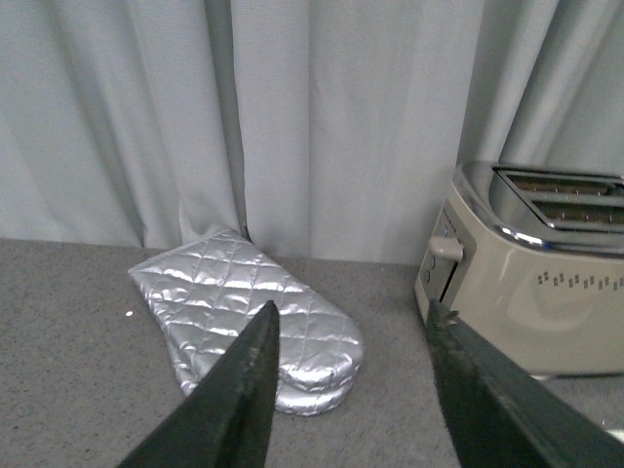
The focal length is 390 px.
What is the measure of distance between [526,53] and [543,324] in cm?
27.8

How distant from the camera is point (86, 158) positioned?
0.472m

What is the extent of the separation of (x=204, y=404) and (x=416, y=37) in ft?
1.421

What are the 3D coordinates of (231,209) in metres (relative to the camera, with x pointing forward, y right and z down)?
(0.521, -0.107, -0.041)

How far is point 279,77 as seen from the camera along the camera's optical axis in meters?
0.400

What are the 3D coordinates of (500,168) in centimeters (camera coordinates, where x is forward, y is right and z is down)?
(44.0, 21.5, -8.1)

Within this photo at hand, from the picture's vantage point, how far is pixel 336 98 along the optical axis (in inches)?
17.83

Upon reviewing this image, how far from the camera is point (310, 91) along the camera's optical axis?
0.443 metres

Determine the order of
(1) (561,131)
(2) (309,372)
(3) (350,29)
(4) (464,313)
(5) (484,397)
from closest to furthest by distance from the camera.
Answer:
(5) (484,397) → (2) (309,372) → (4) (464,313) → (3) (350,29) → (1) (561,131)

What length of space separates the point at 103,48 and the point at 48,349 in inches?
12.82

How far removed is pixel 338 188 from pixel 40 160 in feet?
1.231

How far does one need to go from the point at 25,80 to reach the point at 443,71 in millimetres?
454

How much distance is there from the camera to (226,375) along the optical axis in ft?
0.236

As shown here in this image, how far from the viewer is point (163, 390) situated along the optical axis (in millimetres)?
374

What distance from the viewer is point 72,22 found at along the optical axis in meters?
0.398

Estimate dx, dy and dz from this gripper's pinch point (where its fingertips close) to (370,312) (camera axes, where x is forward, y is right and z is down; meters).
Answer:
(0.389, 0.064, 0.073)

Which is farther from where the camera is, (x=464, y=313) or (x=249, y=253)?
(x=249, y=253)

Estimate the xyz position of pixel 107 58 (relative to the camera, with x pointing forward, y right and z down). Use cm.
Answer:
(42.5, -22.5, -19.9)

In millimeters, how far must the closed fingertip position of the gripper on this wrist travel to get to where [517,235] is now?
271

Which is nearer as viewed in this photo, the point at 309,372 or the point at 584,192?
the point at 309,372

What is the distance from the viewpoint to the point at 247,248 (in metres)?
0.508

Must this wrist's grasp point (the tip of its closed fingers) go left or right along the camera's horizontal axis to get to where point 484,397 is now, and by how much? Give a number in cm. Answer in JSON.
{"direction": "right", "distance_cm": 2.2}

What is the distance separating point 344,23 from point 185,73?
175mm

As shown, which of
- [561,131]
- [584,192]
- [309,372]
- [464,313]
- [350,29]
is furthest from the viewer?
[561,131]

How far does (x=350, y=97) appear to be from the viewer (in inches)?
17.72

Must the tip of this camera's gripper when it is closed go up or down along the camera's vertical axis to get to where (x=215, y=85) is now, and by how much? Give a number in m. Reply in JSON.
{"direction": "up", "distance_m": 0.188}

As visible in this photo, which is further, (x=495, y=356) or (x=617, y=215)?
(x=617, y=215)
